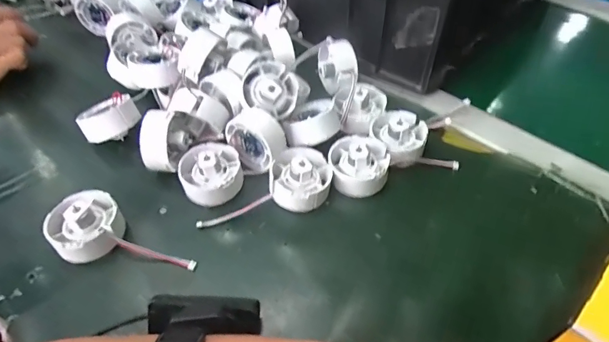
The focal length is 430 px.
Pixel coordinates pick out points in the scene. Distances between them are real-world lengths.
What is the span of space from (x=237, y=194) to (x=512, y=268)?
236 mm

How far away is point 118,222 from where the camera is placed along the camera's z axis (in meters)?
0.35

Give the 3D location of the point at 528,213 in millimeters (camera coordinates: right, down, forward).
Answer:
(191, 36, 366)

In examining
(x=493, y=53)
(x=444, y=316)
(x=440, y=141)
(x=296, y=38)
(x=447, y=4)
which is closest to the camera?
(x=444, y=316)

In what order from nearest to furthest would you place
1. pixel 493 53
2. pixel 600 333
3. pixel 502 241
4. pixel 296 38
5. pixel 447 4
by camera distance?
pixel 600 333, pixel 502 241, pixel 447 4, pixel 296 38, pixel 493 53

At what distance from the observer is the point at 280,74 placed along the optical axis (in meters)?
0.41

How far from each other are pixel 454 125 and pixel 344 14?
0.17 m

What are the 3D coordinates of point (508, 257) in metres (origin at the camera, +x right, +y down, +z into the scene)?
(0.161, 0.069, 0.339)

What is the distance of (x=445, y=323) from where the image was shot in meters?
0.31

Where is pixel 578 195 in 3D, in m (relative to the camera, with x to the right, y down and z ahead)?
(0.238, 0.021, 0.372)

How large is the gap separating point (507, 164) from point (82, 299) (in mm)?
388

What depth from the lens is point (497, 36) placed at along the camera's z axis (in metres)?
0.57

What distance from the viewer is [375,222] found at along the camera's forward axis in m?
0.37

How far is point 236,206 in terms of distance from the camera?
0.38 m

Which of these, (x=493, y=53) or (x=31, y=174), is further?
(x=493, y=53)

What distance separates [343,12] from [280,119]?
145 millimetres

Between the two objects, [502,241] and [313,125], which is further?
[313,125]

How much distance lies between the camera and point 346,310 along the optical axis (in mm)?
310

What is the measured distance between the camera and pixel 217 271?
33.8 centimetres

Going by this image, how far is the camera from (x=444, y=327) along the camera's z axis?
31.0cm

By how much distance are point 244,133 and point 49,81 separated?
0.995ft

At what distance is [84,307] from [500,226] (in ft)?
1.14

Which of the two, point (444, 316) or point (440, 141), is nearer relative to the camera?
point (444, 316)
